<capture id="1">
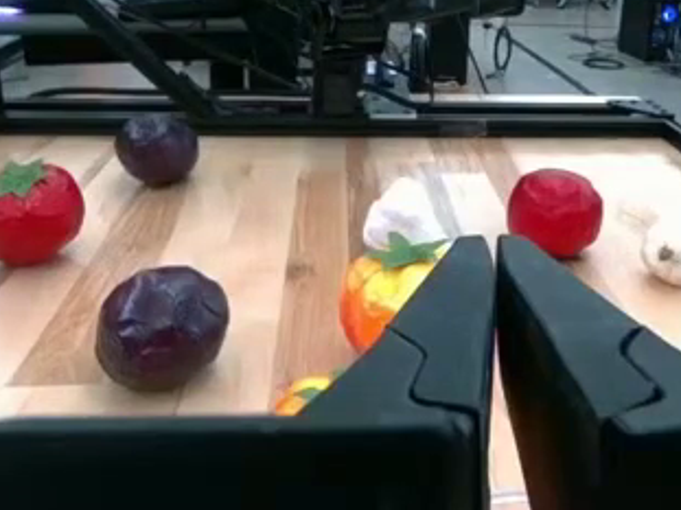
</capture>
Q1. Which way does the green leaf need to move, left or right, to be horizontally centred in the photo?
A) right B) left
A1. A) right

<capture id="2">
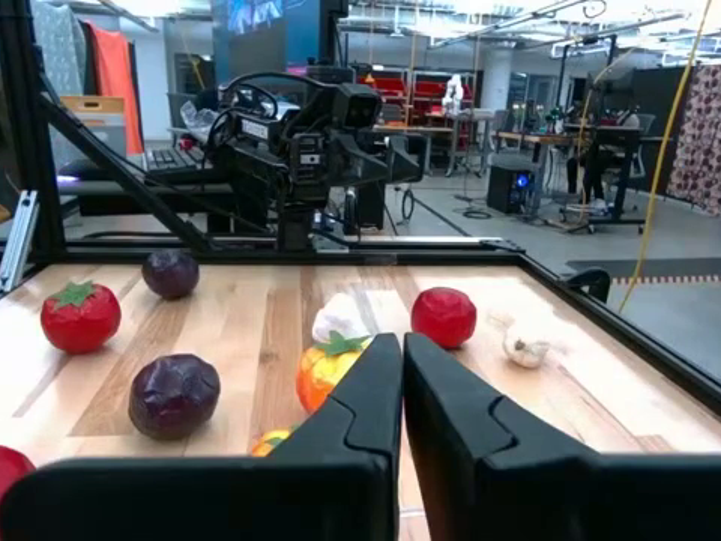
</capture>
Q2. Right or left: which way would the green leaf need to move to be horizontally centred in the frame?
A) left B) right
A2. B) right

